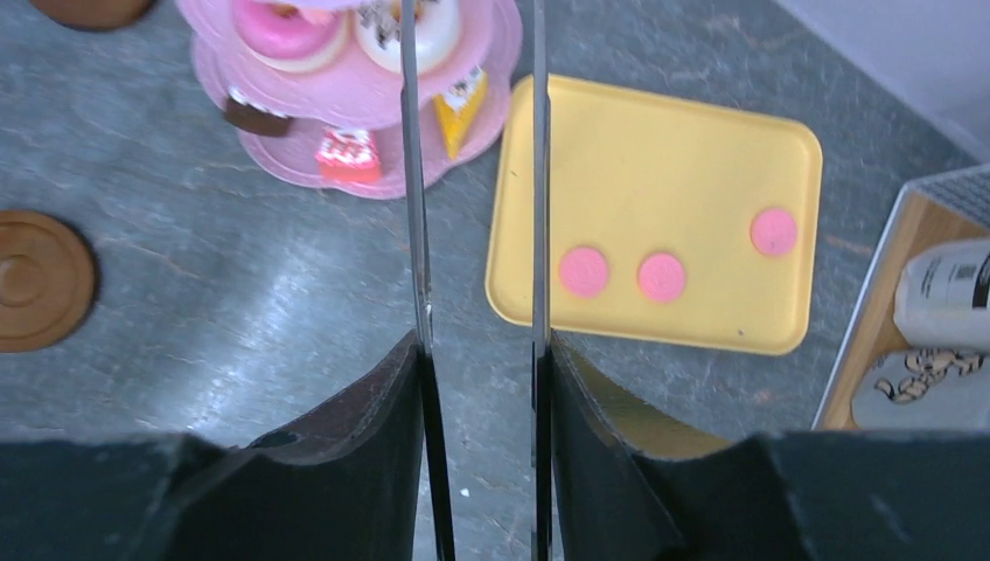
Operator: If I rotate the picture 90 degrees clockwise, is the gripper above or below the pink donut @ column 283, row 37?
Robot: Below.
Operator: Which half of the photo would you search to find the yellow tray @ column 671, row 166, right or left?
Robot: Right.
